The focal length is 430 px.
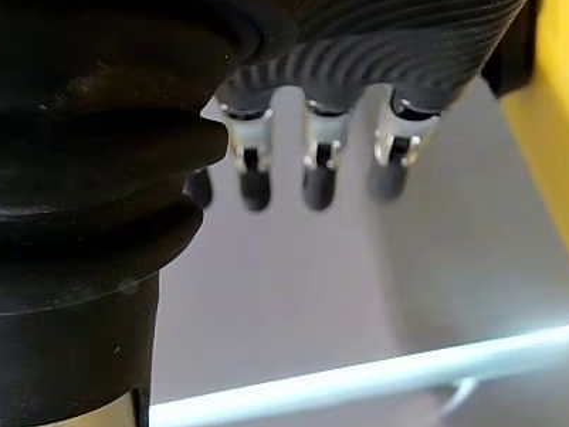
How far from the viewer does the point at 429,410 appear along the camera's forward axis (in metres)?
0.573

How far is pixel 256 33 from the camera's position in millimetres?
66

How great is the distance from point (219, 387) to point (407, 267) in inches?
13.54

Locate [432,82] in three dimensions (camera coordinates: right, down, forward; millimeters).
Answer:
(36, -32, 112)

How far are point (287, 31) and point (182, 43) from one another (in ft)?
0.061

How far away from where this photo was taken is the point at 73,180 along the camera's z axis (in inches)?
2.02

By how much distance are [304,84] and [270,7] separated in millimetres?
48

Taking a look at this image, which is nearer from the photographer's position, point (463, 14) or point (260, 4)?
point (260, 4)

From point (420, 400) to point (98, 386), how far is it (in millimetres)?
601

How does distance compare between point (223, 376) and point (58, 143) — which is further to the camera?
point (223, 376)

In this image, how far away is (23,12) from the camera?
0.043 meters

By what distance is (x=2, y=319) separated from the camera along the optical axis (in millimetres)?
58

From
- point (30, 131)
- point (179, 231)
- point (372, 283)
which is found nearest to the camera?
point (30, 131)

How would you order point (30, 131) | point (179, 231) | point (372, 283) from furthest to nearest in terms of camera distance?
1. point (372, 283)
2. point (179, 231)
3. point (30, 131)

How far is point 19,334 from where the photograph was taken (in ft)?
0.194

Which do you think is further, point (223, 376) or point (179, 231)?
point (223, 376)

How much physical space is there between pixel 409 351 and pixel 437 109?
1.789ft

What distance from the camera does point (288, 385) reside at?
0.625m

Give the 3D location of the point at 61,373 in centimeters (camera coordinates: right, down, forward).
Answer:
(-3.5, 2.5, 6.4)

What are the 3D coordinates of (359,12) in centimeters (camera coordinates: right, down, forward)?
(1.4, -3.7, 8.5)

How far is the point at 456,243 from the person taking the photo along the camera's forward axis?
0.636 m

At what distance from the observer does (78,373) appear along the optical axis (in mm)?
66
